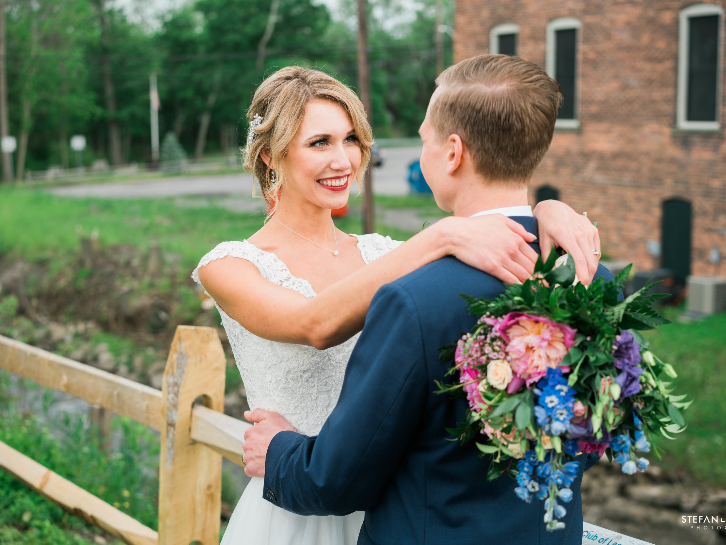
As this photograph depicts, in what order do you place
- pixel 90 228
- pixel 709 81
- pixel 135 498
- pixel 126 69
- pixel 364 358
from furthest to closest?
1. pixel 126 69
2. pixel 90 228
3. pixel 709 81
4. pixel 135 498
5. pixel 364 358

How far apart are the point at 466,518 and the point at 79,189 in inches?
1421

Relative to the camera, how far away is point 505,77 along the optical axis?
5.54 ft

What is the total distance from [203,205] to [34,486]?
23.2 meters

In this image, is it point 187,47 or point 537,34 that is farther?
point 187,47

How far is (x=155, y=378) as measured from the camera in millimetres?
14300

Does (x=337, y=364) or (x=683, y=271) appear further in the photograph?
(x=683, y=271)

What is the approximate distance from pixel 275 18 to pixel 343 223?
34.2 metres

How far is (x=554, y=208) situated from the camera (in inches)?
72.4

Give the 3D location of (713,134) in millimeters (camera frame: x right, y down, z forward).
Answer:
(6983, -2742, 14321)

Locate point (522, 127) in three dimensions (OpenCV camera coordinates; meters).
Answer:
(0.37, -0.34, 1.69)

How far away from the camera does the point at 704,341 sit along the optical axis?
1225cm

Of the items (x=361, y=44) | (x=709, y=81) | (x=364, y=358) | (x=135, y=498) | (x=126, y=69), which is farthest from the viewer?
(x=126, y=69)

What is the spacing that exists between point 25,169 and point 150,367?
3962 centimetres

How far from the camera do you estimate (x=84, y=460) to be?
5247 millimetres

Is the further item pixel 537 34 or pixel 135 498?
pixel 537 34

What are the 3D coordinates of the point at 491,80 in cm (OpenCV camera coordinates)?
(30, -45, 169)

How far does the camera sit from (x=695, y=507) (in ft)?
32.5

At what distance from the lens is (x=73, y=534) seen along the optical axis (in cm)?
462

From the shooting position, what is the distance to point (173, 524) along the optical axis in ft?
10.1

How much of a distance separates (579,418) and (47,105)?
2010 inches

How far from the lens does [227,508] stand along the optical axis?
8258mm

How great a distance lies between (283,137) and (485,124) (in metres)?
1.03
